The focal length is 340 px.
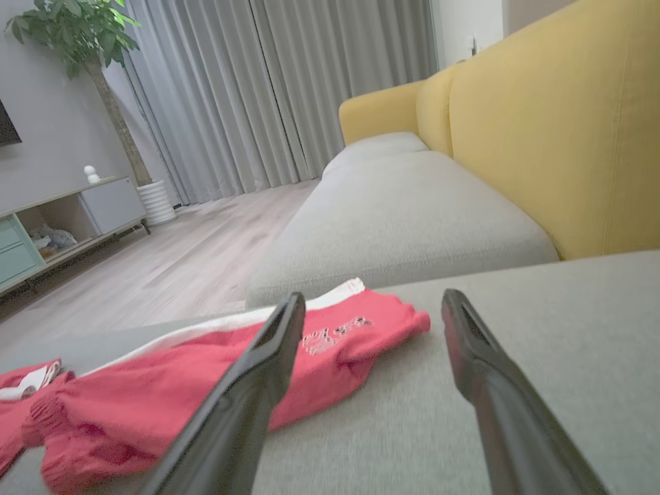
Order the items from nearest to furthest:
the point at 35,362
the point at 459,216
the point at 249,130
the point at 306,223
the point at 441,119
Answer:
the point at 35,362 < the point at 459,216 < the point at 306,223 < the point at 441,119 < the point at 249,130

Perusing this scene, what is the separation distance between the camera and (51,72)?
2.842m

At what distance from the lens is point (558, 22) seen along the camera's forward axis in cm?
54.7

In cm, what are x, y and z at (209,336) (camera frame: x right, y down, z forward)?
(-11.7, 8.8, 34.1)

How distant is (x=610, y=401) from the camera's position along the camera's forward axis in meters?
0.182

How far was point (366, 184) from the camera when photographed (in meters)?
1.008

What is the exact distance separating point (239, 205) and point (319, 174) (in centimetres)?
96.0

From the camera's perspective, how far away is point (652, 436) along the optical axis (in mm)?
156

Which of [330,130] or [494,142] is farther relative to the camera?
[330,130]

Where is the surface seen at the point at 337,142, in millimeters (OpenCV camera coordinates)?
(85, -1083, 3647)

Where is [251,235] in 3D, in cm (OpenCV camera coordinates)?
(-49.6, -7.2, 226.1)

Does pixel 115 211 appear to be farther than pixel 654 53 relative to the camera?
Yes

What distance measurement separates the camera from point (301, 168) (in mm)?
3795

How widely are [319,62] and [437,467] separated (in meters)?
3.740

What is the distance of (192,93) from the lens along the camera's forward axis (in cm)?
364.6

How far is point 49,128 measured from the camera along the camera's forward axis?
8.961ft

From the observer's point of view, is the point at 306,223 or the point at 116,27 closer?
the point at 306,223

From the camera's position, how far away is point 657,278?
0.291 meters

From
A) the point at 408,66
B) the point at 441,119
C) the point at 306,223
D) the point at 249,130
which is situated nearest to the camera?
the point at 306,223

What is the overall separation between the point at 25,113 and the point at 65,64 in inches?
25.41

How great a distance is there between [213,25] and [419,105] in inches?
88.75

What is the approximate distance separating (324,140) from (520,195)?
3152 millimetres

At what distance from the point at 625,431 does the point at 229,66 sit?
156.71 inches
